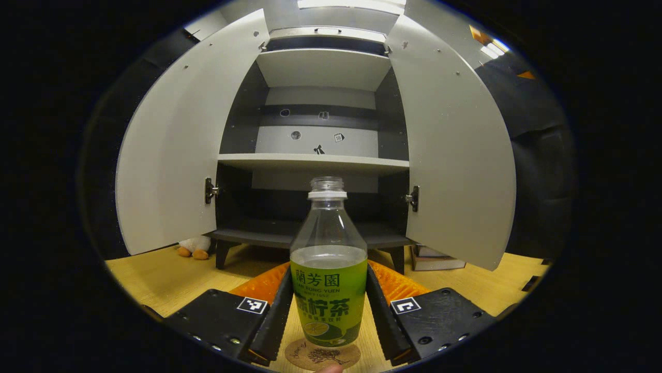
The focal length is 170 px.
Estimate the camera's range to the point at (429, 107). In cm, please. 26.0cm from the camera.
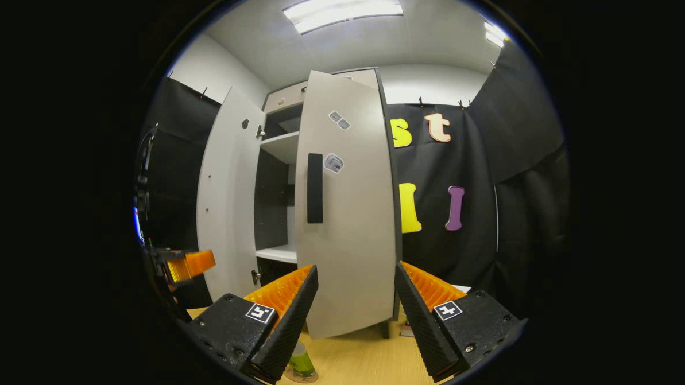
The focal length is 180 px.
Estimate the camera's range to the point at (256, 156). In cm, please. 57.0cm from the camera.
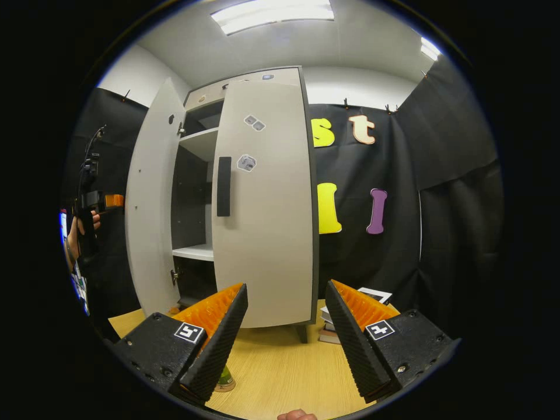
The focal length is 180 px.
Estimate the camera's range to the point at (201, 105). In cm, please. 48.8cm from the camera.
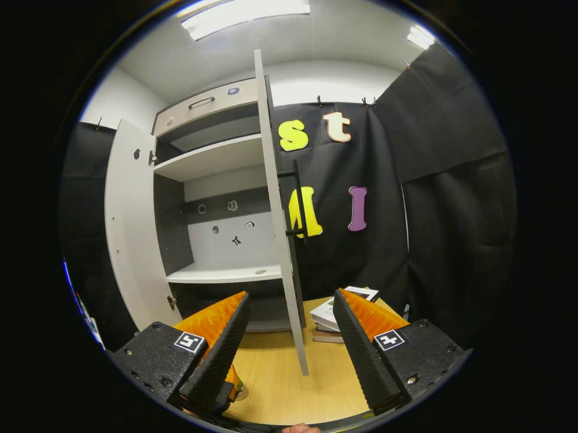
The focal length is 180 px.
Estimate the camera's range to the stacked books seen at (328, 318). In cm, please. 46.6cm from the camera.
